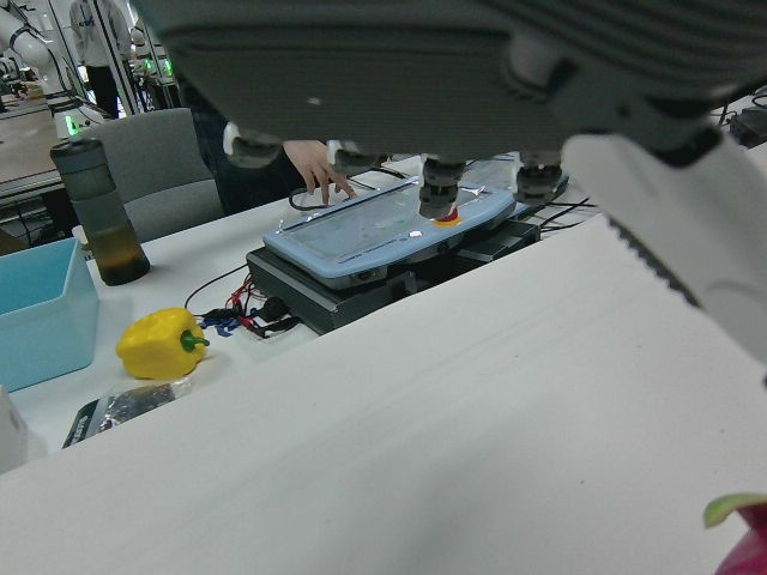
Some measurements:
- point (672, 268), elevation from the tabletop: 21 cm.
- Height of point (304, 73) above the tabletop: 25 cm.
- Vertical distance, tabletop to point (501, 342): 0 cm.
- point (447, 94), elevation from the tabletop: 25 cm.
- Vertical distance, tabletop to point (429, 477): 0 cm.
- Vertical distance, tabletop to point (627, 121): 24 cm.
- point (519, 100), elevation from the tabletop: 24 cm.
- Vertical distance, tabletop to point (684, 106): 24 cm.
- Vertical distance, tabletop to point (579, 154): 23 cm.
